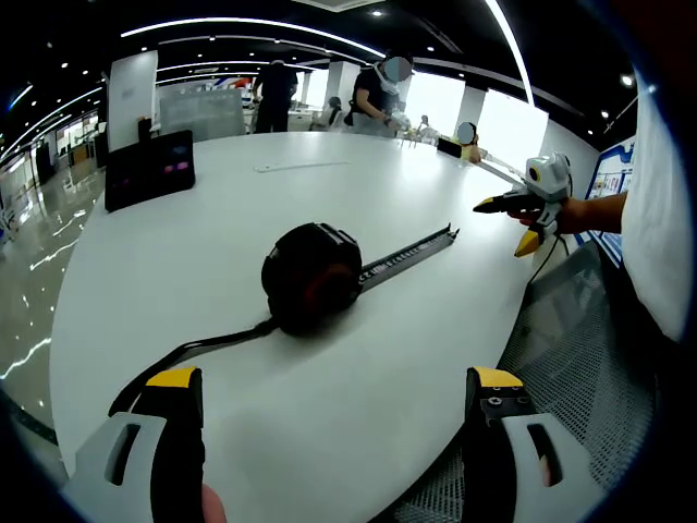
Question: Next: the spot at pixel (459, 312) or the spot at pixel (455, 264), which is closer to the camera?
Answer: the spot at pixel (459, 312)

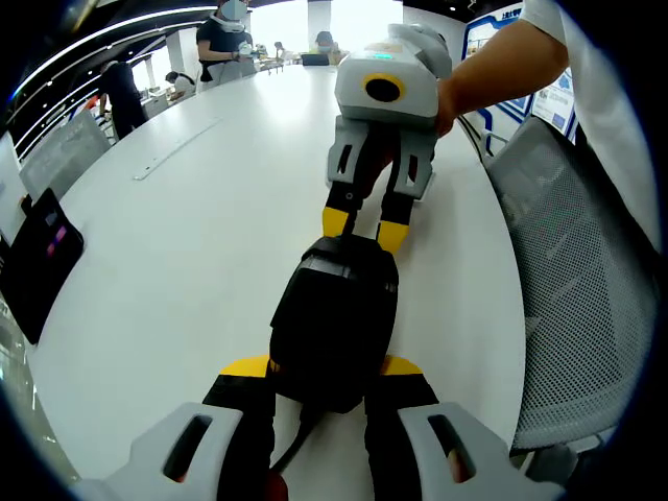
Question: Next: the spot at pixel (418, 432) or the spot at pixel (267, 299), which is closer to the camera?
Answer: the spot at pixel (418, 432)

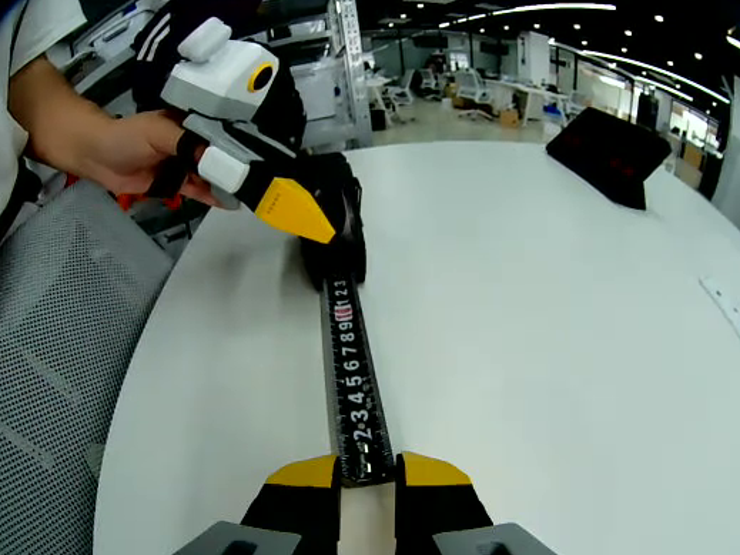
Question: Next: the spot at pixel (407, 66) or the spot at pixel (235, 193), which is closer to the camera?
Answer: the spot at pixel (235, 193)

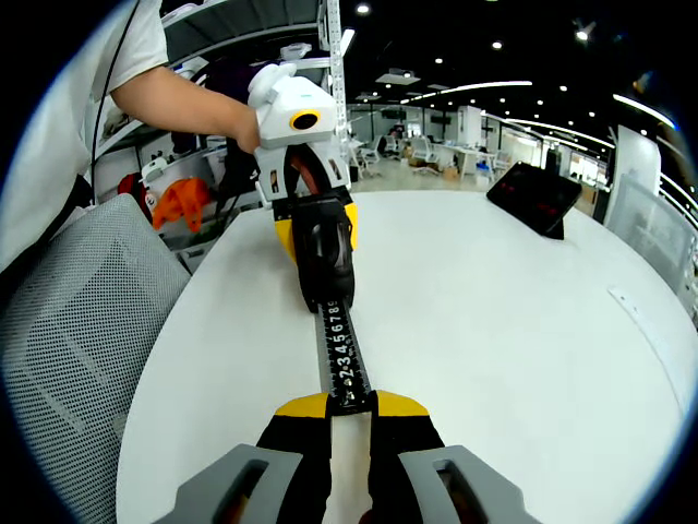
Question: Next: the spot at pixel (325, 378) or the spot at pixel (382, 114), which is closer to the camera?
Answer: the spot at pixel (325, 378)

